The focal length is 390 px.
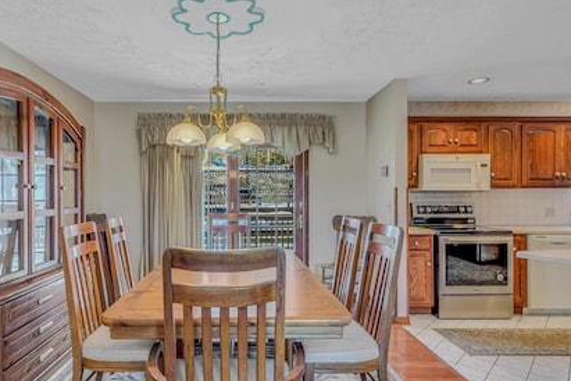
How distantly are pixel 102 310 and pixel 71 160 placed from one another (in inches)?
63.2

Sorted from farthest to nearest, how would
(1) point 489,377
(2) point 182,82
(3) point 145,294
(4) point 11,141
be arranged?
1. (2) point 182,82
2. (1) point 489,377
3. (4) point 11,141
4. (3) point 145,294

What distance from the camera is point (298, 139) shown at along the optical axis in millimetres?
4590

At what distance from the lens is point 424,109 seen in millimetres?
4862

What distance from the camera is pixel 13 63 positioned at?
9.10 feet

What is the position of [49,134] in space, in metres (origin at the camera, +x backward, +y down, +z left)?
(-2.83, -0.44, 1.84)

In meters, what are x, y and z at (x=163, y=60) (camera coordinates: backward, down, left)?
(-3.04, -1.04, 0.99)

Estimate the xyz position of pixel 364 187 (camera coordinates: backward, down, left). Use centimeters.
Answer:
(-480, -4, -92)

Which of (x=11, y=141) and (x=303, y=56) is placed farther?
(x=303, y=56)

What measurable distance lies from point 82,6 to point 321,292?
2069mm

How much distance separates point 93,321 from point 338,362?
1361 millimetres

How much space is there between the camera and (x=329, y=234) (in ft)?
15.5

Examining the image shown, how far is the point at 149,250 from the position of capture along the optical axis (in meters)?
4.35

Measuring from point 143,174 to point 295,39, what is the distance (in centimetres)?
255

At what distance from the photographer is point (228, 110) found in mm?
4573

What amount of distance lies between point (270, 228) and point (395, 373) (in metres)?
2.37

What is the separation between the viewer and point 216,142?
8.23 feet

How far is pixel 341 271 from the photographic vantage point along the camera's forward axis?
2832 millimetres

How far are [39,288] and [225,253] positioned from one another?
6.29 ft

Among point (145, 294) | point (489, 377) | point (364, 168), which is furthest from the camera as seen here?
point (364, 168)

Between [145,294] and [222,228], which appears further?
[222,228]

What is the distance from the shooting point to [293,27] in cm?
255
